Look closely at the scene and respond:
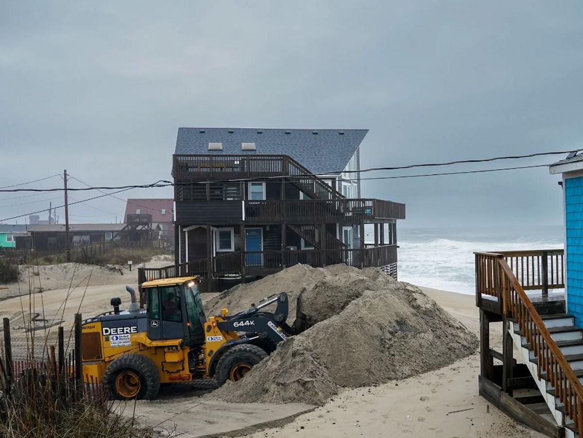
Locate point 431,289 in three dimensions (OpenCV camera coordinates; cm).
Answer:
(971, 490, 3528)

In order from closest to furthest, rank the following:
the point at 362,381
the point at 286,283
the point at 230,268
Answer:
the point at 362,381 < the point at 286,283 < the point at 230,268

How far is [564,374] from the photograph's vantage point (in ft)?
24.0

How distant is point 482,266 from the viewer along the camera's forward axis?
32.7 feet

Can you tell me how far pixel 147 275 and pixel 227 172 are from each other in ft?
22.6

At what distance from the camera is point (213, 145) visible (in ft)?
111

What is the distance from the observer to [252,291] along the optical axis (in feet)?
70.2

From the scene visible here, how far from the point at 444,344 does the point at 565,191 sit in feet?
17.0

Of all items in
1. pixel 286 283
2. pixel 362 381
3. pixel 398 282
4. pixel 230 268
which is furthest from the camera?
pixel 230 268

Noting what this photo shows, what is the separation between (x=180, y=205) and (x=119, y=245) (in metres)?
35.0

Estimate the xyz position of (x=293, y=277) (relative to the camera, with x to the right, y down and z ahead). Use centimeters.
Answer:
(7, 246, 2159)

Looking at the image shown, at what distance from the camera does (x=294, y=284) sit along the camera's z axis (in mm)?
20828

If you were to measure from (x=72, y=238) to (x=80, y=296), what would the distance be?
3880cm

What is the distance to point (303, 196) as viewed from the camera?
30078mm

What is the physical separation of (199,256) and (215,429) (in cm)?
2106

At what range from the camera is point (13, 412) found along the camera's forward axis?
228 inches

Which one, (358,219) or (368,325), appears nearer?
(368,325)

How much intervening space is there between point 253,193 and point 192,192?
5.22m

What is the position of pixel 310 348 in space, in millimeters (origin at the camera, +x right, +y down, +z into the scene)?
(407, 2807, 11078)

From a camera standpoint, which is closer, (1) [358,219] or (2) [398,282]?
(2) [398,282]

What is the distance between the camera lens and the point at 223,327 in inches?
450

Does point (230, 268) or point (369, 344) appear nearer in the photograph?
point (369, 344)

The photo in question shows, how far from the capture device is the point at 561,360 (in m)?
7.43
